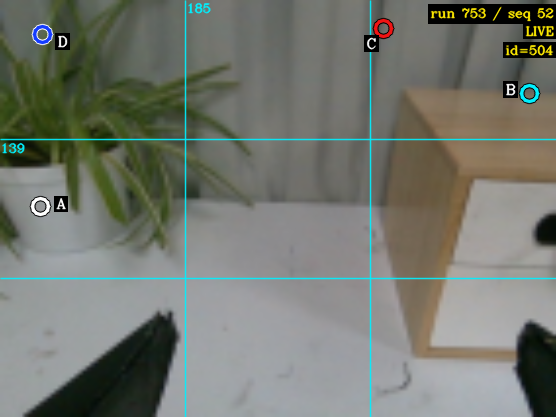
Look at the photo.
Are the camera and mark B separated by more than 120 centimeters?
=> no
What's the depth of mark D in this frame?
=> approx. 59 centimeters
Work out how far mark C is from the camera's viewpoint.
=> approx. 55 centimeters
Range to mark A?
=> approx. 53 centimeters
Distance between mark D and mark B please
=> approx. 66 centimeters
